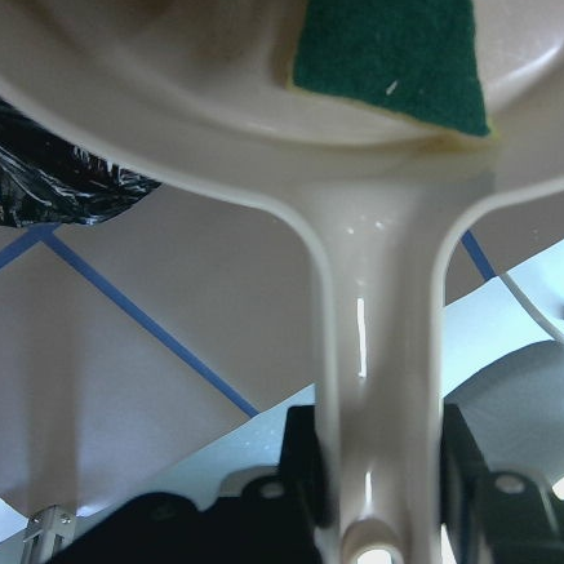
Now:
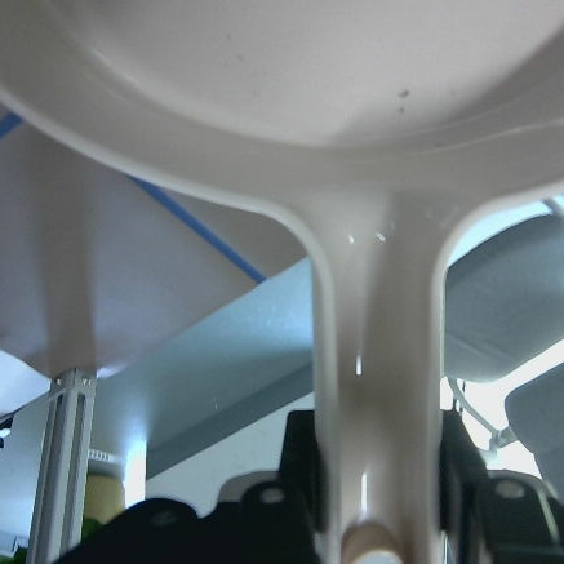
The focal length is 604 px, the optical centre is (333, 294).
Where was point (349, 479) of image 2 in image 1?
moved
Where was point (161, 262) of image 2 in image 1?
[152, 395]
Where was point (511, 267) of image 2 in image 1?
[514, 395]
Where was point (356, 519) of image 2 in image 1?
moved
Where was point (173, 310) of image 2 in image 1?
[161, 444]
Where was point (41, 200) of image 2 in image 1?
[34, 333]
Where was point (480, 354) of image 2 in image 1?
hidden
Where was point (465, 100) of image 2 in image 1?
hidden
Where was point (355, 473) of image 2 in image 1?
moved
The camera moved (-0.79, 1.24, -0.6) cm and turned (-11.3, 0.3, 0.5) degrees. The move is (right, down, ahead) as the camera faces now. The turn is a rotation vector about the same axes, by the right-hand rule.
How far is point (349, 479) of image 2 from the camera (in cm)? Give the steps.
In image 1: it moved, so can't triangulate
Estimated depth ≈ 13.6 cm
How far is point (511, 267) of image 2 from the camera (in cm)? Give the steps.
In image 1: (514, 395)
Lens distortion: small
Corrected for the turn = (514, 395) rotated by (11.3, -0.3, -0.5) degrees = (509, 273)
Parallax in y = 273 - 267 = 6 px, too small to triangulate
Estimated depth ≈ 119.2 cm
